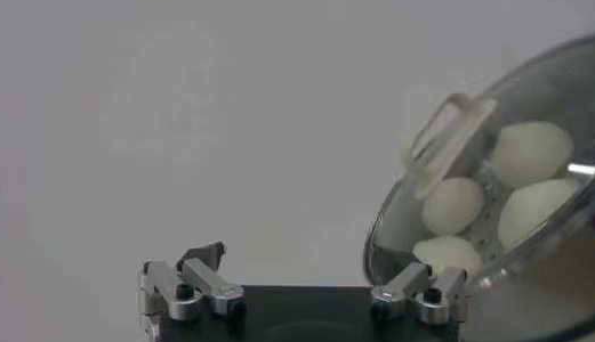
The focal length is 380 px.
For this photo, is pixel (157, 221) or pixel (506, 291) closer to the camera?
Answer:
pixel (506, 291)
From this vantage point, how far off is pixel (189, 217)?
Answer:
0.663 meters
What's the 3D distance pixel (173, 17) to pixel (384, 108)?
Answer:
0.420 meters
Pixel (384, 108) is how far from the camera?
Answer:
0.697 meters
